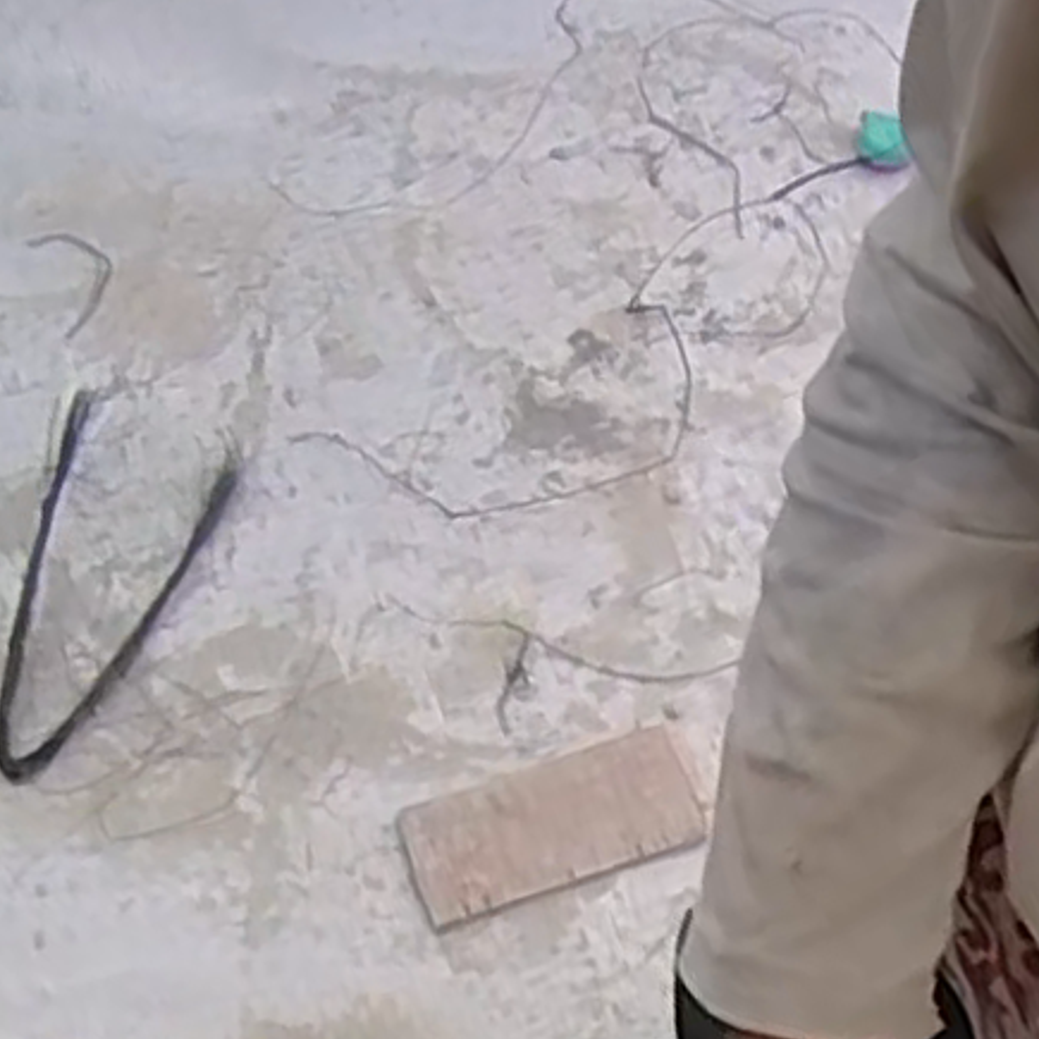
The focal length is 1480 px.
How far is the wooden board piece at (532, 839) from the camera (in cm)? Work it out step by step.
Edges: (409, 873), (693, 779)
Actual size ≈ 30.3 cm
Size in the image = sqrt((693 - 409)^2 + (873 - 779)^2) = 299 px
Distance from the camera = focal length * actual size / size in the image = 1480 * 30.3 / 299 = 150.0 cm
